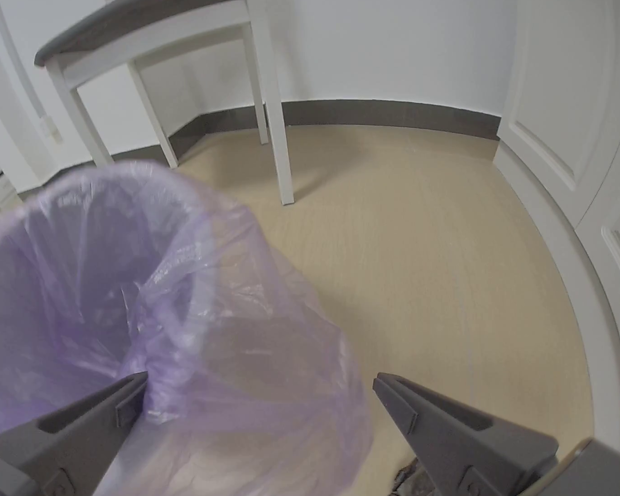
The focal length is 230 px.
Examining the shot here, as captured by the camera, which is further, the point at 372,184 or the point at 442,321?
the point at 372,184

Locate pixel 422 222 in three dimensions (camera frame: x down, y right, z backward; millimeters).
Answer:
(-51, 225, -458)

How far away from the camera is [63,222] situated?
0.130m

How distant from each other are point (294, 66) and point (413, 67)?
398 mm

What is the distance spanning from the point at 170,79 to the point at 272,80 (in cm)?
62.4

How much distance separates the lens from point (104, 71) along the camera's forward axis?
0.226 metres

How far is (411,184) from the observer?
0.549 m

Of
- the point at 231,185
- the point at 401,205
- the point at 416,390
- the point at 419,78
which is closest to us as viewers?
the point at 416,390

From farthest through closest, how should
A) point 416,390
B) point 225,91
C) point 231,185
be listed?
point 225,91 → point 231,185 → point 416,390

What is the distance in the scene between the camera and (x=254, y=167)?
2.111ft

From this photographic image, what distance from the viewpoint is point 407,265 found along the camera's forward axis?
38.9cm

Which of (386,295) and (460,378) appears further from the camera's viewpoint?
(386,295)

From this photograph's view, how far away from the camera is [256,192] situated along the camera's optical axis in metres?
0.552

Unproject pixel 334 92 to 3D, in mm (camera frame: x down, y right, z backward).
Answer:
(-546, 106, -756)

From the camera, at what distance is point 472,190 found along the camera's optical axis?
536 mm

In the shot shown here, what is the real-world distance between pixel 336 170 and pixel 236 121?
53.8 cm

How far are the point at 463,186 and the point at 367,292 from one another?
416 mm

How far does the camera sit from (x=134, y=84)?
50.4 centimetres

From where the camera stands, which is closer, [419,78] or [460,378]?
[460,378]

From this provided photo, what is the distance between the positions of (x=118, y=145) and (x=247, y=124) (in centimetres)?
51.6

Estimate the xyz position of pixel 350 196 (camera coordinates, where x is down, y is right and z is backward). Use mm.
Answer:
(-112, 90, -521)

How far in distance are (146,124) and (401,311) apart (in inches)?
34.37

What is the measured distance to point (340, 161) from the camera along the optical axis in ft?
2.087
